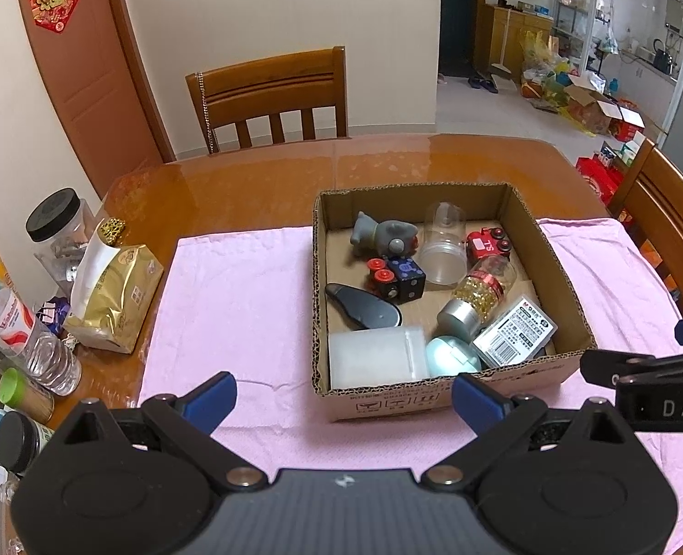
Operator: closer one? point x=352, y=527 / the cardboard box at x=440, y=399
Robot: point x=352, y=527
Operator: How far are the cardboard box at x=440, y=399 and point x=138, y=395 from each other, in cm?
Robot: around 31.6 cm
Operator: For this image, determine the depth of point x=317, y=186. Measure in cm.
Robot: around 51.8 cm
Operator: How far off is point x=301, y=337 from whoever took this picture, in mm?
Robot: around 352 mm
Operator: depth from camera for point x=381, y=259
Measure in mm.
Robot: around 358 mm
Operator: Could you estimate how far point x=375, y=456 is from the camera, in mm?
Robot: around 271 mm
